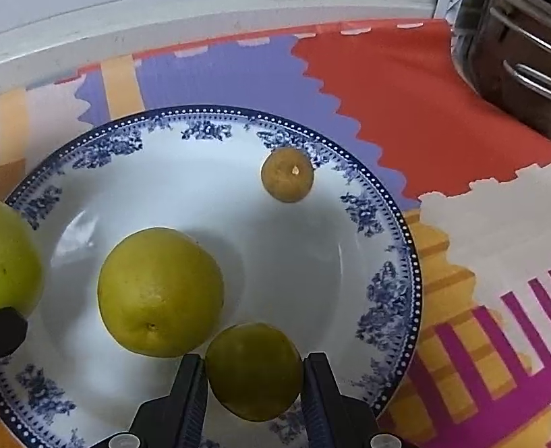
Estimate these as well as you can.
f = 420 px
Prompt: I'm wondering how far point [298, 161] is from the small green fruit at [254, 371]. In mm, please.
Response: 124 mm

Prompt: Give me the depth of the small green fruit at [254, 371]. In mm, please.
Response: 112 mm

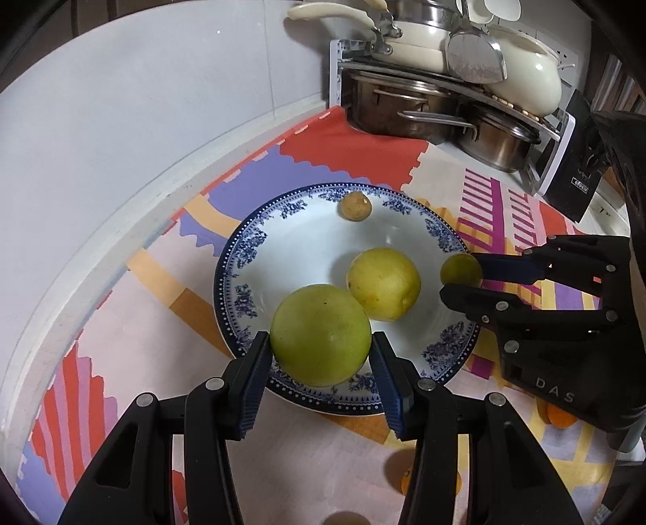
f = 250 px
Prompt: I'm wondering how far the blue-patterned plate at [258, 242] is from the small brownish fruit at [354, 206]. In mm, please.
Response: 93 mm

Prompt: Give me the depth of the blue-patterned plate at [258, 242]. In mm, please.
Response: 212 mm

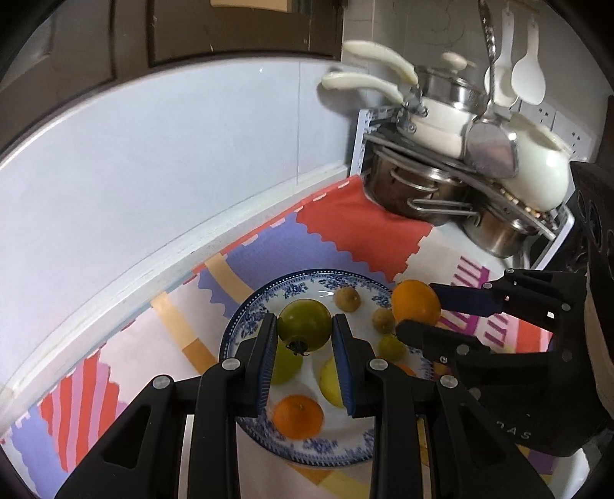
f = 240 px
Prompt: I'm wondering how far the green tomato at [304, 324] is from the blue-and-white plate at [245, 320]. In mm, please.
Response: 148 mm

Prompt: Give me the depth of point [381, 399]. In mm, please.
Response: 64 mm

